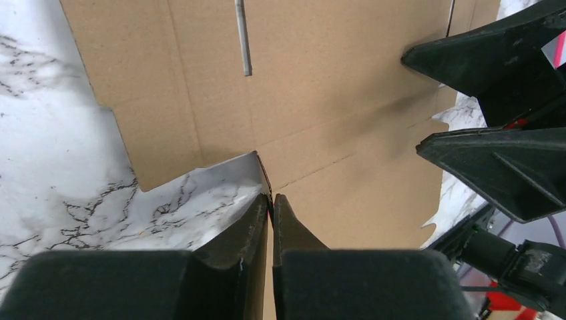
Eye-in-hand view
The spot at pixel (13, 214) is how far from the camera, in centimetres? about 11.1 cm
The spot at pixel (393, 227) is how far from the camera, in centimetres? about 30.1 cm
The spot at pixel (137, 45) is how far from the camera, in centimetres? about 11.3 cm
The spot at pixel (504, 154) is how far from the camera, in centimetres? about 15.1 cm
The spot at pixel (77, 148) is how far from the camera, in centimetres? about 11.5 cm
